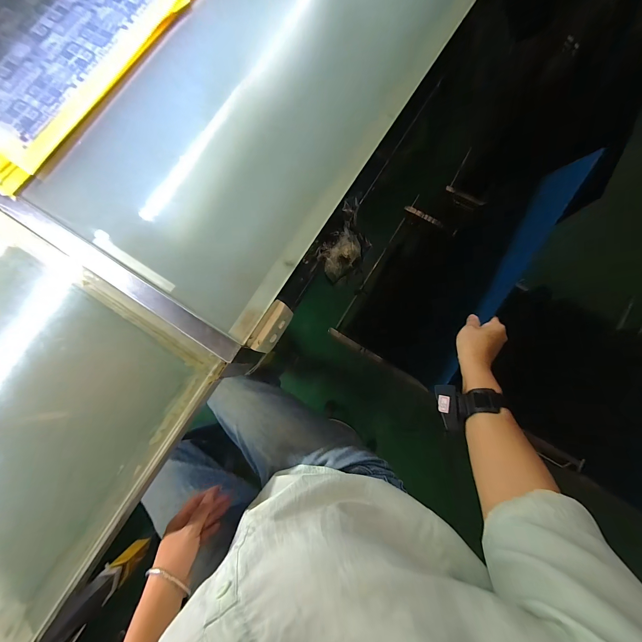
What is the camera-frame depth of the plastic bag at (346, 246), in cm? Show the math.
Opposite edges: (359, 204), (323, 270)
Physical size parallel to the image plane ≈ 12.7 cm
Apparent size = √((359 - 323)² + (270 - 204)²) = 75 px
Focal length ≈ 270 px
Depth = focal length · physical size / apparent size = 270 · 12.7 / 75 = 45.7 cm
